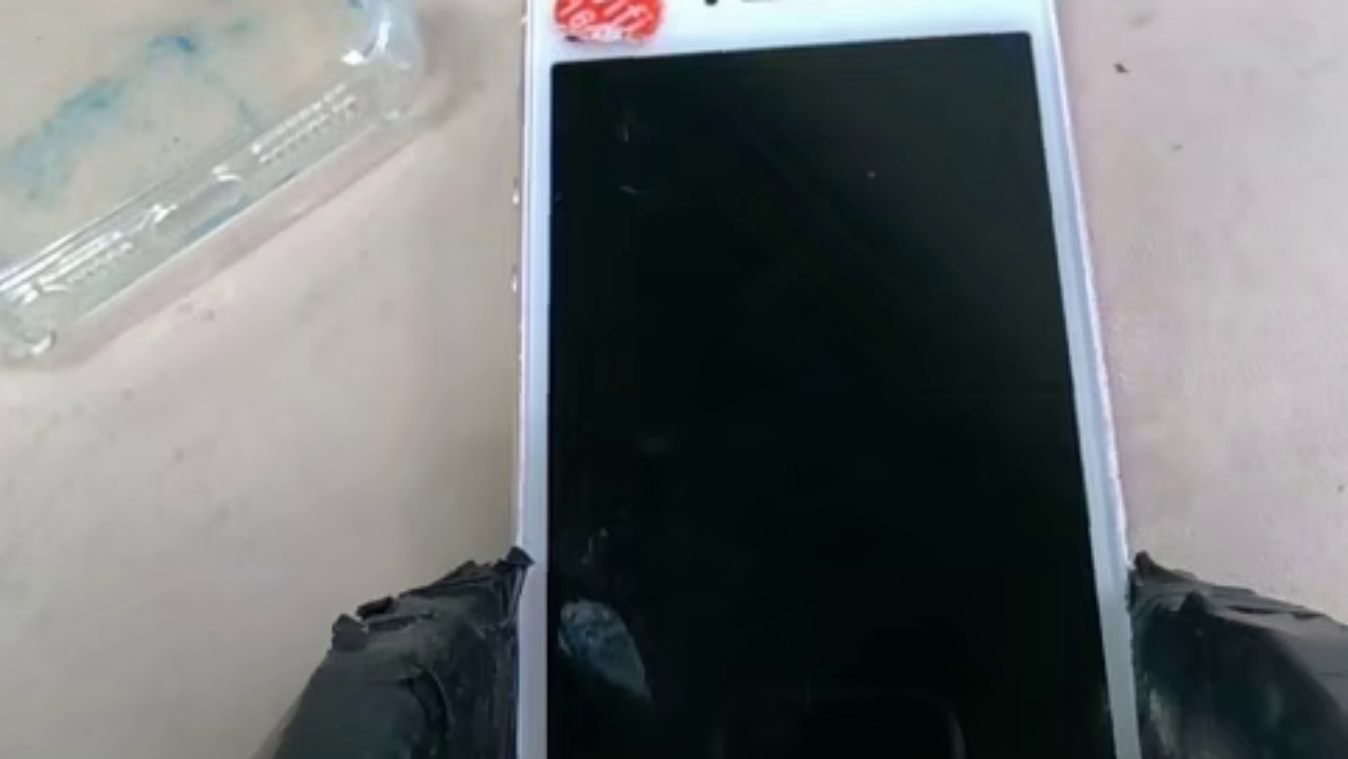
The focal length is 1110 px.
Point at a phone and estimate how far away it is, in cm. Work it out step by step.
Pixel: (821, 500)
Endpoints: (525, 552), (1123, 512)
Size in the image = sqrt((1123 - 525)**2 + (552 - 512)**2) = 599 px
True size ~ 5.5 cm
Depth = focal length * true size / size in the image = 1110 * 5.5 / 599 = 10.2 cm
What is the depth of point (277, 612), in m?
0.11
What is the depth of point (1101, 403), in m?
0.10
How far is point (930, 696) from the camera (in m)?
0.10
